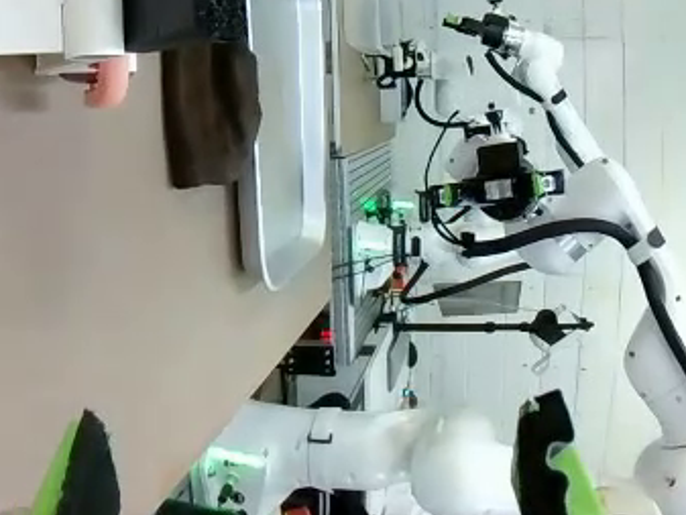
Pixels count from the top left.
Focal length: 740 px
Q1. Can you tell how far the spot at x=281, y=422 is from the camera?
A1. 1.01 m

Q2. Estimate how far from the lens the spot at x=542, y=25 is.
A2. 3.69 m

Q3. What is the distance between the camera and the spot at x=526, y=80?
A3. 2.00 m

